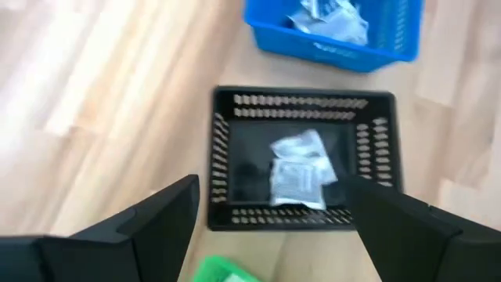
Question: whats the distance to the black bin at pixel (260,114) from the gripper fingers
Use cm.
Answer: About 14.1 centimeters.

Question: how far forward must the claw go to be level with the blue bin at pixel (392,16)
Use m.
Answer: That'd be 0.190 meters.

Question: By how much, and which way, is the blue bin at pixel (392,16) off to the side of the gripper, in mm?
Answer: It comes to 132 millimeters to the right.

